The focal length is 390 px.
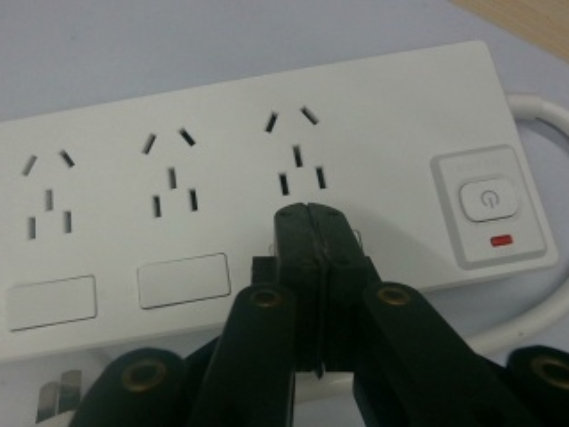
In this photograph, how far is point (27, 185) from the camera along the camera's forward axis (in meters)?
0.135

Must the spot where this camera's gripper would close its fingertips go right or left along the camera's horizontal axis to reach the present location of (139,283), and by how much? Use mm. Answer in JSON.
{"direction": "left", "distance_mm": 52}

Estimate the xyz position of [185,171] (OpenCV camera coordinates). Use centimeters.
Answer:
(-3.5, -1.5, 13.4)

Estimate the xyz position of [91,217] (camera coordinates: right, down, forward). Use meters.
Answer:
(-0.067, 0.002, 0.131)

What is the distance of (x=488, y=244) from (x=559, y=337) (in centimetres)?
5.1

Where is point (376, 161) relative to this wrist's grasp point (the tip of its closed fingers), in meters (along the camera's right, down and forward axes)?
(0.026, -0.024, 0.022)

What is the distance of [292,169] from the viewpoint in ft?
0.439

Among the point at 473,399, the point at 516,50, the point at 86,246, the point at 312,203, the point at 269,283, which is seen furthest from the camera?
the point at 516,50

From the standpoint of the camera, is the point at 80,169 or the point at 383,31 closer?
the point at 80,169

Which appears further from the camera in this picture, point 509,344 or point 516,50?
point 516,50

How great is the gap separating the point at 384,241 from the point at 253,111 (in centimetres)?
6.5

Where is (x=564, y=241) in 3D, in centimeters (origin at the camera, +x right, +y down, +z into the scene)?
(10.7, 1.1, 15.1)

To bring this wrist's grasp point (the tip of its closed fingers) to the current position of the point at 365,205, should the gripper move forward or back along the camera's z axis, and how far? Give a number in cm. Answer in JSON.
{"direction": "forward", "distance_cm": 1.8}

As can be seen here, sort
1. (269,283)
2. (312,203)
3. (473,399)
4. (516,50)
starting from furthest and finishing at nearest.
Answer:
(516,50) → (312,203) → (269,283) → (473,399)

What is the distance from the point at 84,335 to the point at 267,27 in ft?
0.485

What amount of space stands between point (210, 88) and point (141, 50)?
0.059 m

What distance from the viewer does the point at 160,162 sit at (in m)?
0.135

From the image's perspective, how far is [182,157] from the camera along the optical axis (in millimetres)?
136

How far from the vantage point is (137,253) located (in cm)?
12.8

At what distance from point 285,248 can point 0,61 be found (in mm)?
182

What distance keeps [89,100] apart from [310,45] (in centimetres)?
10.2

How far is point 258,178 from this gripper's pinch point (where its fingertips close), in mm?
31

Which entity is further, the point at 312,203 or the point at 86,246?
the point at 86,246

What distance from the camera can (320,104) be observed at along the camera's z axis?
0.140m

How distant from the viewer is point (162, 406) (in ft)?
0.170

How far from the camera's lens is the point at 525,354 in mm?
61

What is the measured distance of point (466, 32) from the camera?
0.173 metres
